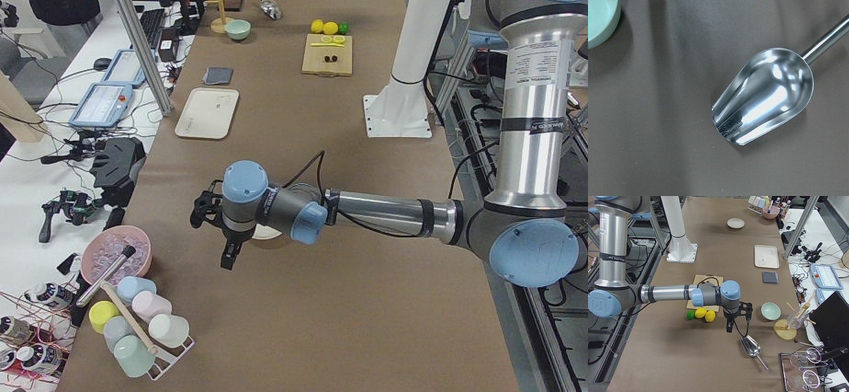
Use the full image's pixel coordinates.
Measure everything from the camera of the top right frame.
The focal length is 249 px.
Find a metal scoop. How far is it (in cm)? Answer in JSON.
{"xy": [765, 96], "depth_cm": 34.0}
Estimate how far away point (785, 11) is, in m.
0.374
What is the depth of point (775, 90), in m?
0.339
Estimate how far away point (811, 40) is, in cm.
37.1
